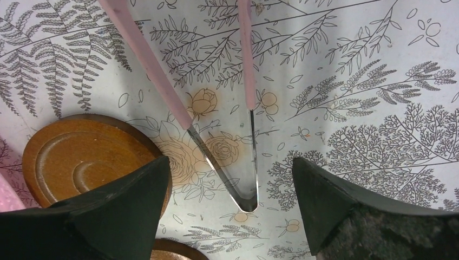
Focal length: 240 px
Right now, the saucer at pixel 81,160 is 4.4 inches from the gripper tips.
